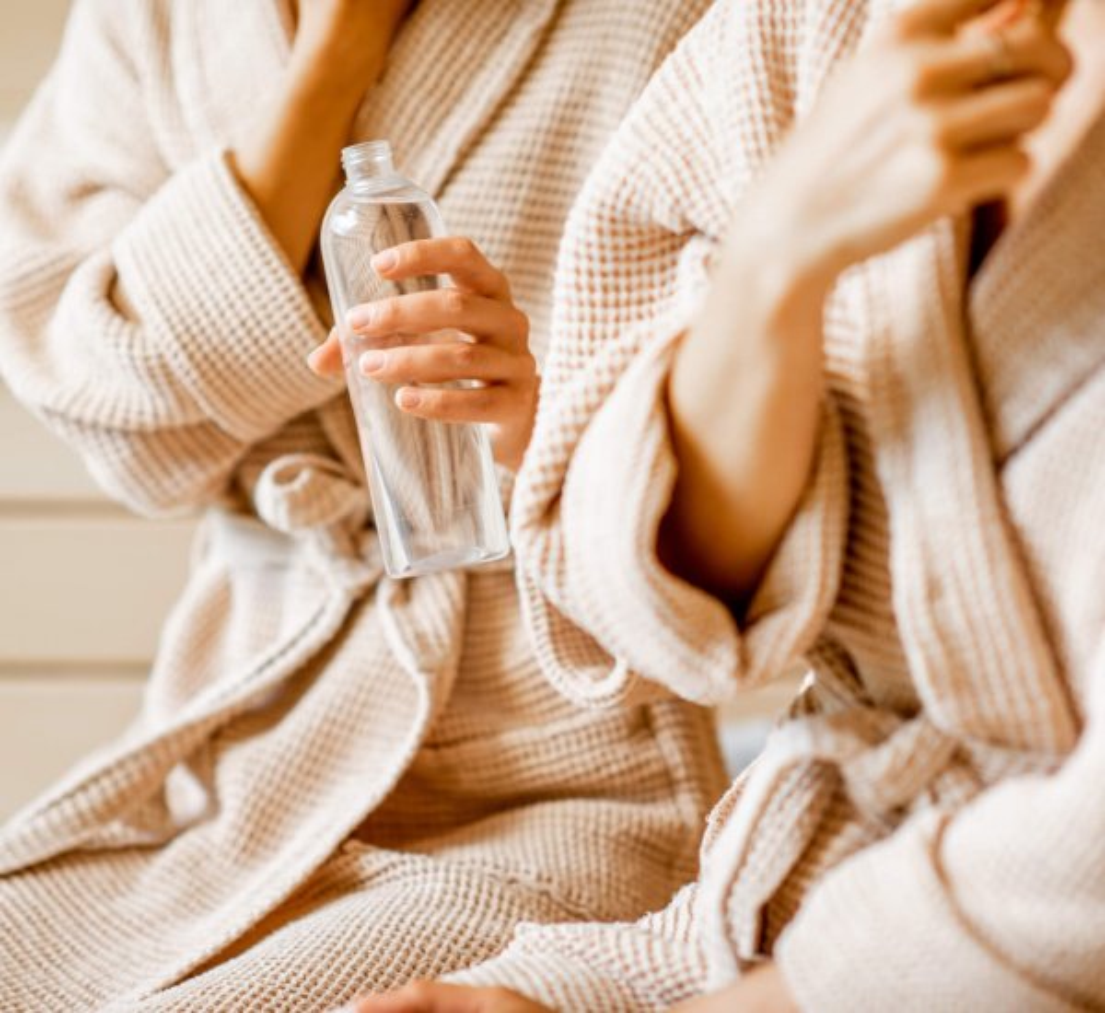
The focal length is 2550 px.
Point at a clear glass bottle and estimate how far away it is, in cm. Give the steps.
Position in the image: (393, 441)
Endpoints: (352, 150), (444, 566)
Apparent size = sqrt((444 - 352)^2 + (566 - 150)^2) = 426 px
Actual size: about 18.5 cm
Depth = focal length * actual size / apparent size = 2550 * 18.5 / 426 = 110.7 cm
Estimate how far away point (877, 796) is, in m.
0.93
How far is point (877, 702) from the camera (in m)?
0.96
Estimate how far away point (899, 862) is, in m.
0.89
